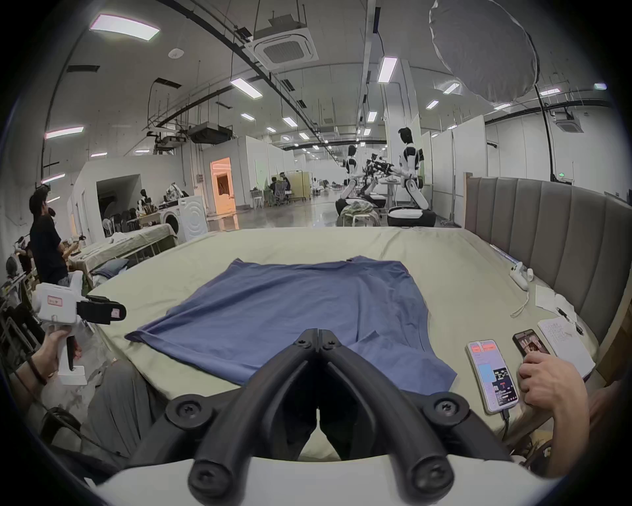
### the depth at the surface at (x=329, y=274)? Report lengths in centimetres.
57.0 cm

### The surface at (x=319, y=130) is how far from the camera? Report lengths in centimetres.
764.5 cm

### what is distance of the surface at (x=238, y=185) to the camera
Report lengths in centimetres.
709.5 cm

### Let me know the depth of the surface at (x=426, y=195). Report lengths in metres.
3.948 m

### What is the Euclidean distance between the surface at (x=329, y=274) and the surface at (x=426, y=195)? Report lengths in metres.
4.548 m

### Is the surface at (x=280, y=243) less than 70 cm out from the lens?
No

